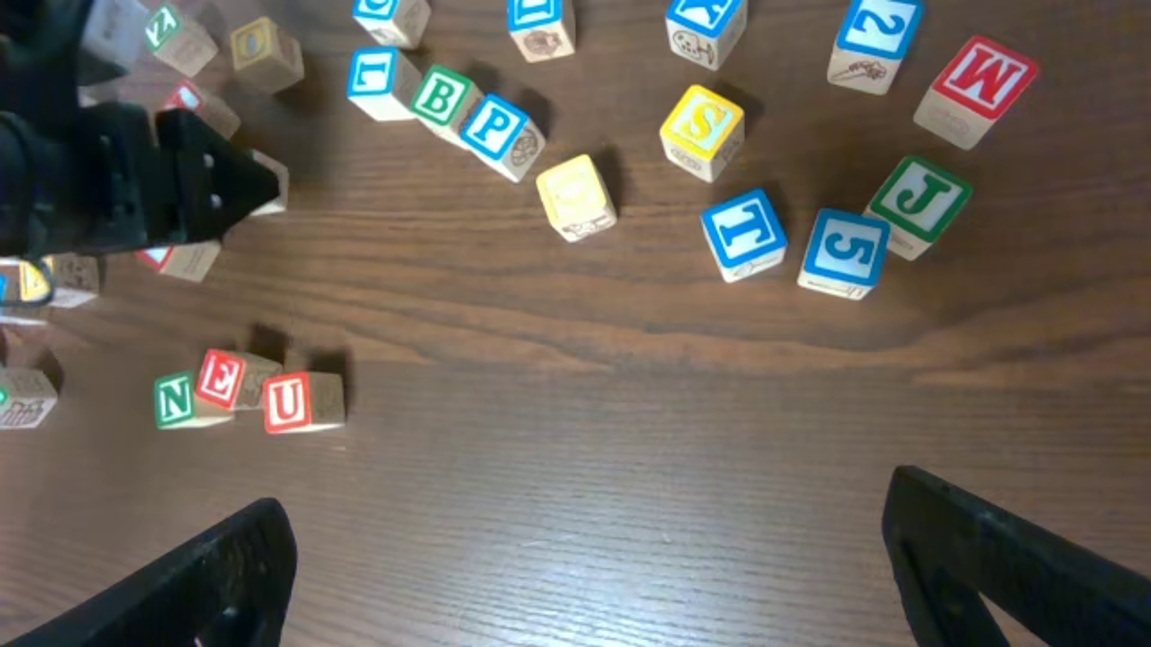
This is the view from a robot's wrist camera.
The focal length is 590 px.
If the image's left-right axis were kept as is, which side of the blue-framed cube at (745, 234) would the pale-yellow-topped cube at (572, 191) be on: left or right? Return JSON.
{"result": "left"}
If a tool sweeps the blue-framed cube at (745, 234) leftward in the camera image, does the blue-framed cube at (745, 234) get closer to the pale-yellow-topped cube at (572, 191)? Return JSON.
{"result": "yes"}
